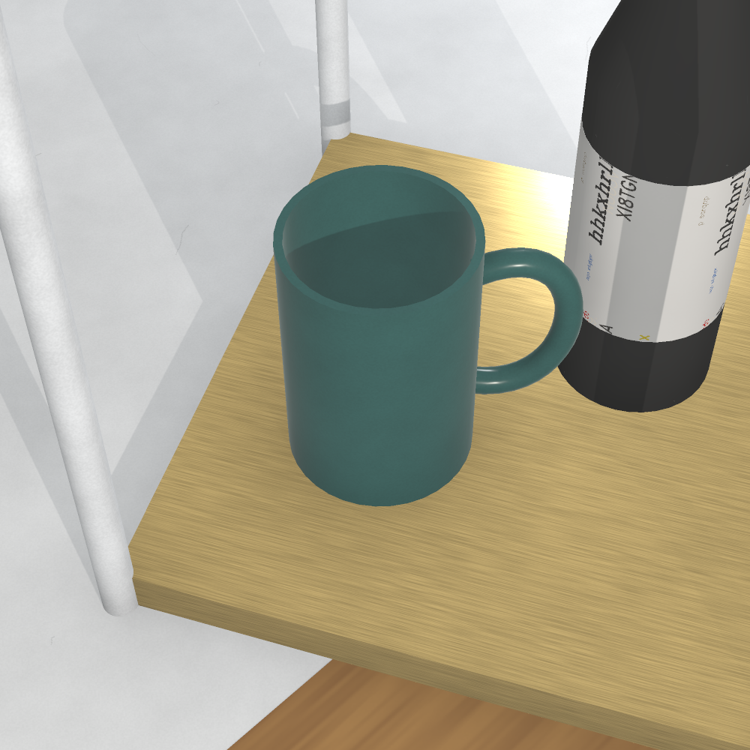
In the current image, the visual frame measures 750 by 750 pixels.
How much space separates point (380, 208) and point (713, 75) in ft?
0.405

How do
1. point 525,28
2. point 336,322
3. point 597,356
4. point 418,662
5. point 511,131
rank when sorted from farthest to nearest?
point 525,28
point 511,131
point 597,356
point 418,662
point 336,322

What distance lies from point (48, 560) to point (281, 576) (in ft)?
0.294

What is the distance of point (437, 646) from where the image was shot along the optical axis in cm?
51.1

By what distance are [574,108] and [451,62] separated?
0.065 m

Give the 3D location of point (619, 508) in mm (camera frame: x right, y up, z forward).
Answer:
(87, -48, 547)

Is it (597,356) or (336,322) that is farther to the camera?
(597,356)

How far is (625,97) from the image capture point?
472 mm

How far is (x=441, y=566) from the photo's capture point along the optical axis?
0.532 metres

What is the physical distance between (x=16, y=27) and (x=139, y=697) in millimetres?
378

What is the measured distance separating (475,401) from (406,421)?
7.2 centimetres

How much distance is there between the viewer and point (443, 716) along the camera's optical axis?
51.4cm

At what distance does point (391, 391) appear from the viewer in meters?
0.498

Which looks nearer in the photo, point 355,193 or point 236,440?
point 355,193

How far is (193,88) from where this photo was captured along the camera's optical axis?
0.724 m

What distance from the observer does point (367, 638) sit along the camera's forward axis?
1.685ft

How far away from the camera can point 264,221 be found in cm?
66.7

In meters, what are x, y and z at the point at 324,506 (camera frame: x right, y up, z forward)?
(-0.018, -0.047, 0.548)

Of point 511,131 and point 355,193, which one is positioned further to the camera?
point 511,131

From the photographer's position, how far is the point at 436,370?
1.636ft

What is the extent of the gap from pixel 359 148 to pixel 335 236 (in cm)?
15.0

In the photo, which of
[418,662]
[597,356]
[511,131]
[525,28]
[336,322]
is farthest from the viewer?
[525,28]

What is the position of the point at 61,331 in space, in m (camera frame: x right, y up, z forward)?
(-0.087, 0.012, 0.426)
